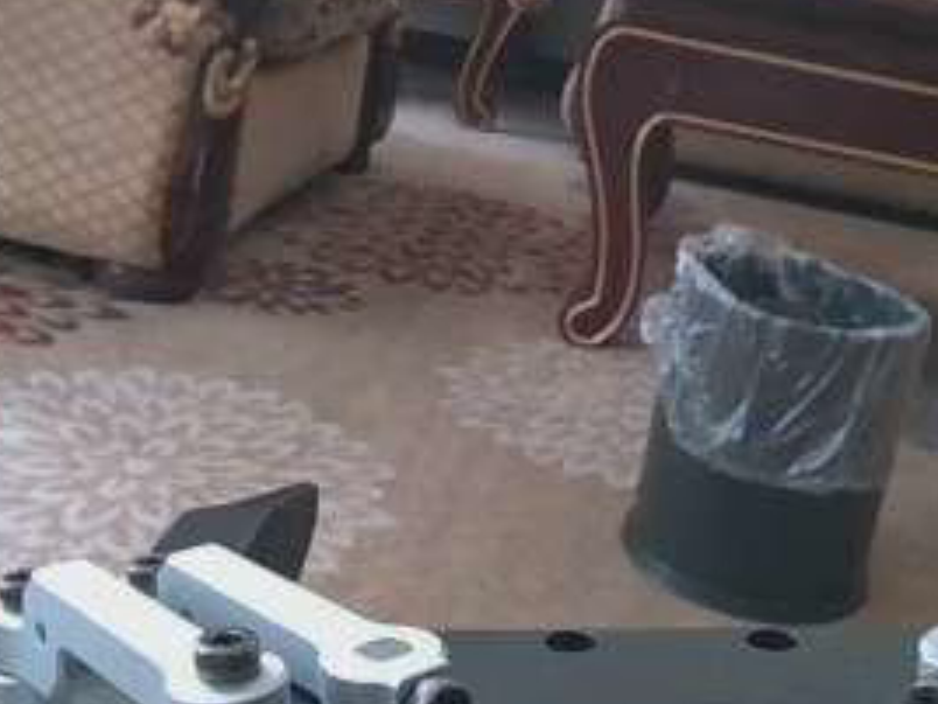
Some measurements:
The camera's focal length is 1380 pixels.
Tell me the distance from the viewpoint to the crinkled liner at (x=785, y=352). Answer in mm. 1110 mm
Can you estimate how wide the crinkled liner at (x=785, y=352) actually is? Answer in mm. 239 mm
